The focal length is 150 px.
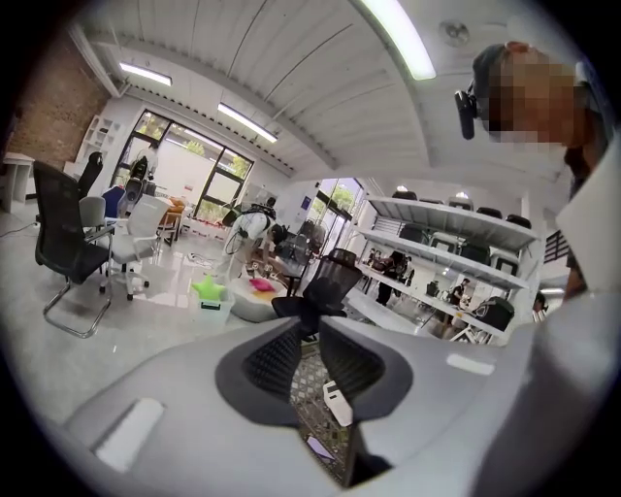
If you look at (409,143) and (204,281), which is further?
(409,143)

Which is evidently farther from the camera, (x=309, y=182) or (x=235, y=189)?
(x=309, y=182)

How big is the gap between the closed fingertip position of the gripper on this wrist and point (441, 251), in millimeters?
1415

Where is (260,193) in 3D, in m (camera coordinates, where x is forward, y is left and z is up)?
(3.692, 1.410, 1.392)

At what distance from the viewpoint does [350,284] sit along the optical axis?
139.5 centimetres

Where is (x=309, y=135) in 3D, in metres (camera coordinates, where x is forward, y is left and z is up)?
(2.386, 0.070, 2.088)

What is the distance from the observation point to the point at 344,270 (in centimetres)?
149.2

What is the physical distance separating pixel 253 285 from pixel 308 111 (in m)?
2.698

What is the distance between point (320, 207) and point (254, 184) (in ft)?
9.756

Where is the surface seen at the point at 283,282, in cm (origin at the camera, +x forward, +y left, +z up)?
(273.5, 55.9, -73.4)

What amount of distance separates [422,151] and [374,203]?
978 millimetres

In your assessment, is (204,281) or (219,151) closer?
(204,281)

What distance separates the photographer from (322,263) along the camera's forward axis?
1.652 metres

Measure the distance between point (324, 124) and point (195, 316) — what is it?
10.068 ft

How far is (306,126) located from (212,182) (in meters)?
2.935

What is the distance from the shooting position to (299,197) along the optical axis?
4886mm

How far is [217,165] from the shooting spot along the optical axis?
330.6 cm

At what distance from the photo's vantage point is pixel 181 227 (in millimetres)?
2833

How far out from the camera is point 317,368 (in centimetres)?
47.6

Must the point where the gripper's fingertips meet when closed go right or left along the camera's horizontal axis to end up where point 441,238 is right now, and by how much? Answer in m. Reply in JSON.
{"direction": "right", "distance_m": 1.287}

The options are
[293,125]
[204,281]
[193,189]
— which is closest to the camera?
[204,281]

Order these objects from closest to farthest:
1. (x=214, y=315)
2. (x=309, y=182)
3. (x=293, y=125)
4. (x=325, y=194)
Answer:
1. (x=214, y=315)
2. (x=293, y=125)
3. (x=309, y=182)
4. (x=325, y=194)

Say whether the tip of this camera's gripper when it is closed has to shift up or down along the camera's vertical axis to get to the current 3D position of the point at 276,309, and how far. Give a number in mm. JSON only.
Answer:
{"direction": "down", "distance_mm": 512}

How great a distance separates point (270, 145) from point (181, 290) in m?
3.693

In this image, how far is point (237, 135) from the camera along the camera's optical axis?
3043mm

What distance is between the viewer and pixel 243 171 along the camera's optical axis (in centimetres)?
378.8

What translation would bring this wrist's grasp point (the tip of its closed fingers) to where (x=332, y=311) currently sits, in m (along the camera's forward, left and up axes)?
(0.879, -0.133, -0.423)
